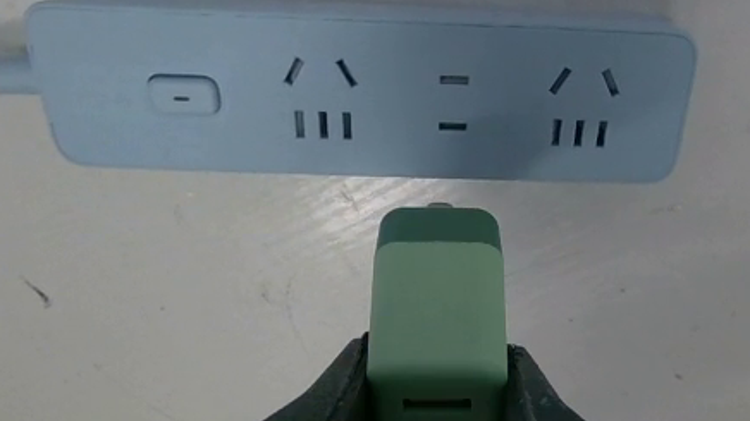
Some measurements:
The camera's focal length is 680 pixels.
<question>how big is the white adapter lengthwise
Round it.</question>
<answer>Approximately 17 cm</answer>
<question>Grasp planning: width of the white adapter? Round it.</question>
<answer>Approximately 4 cm</answer>
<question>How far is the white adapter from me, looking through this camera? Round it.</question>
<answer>Approximately 17 cm</answer>
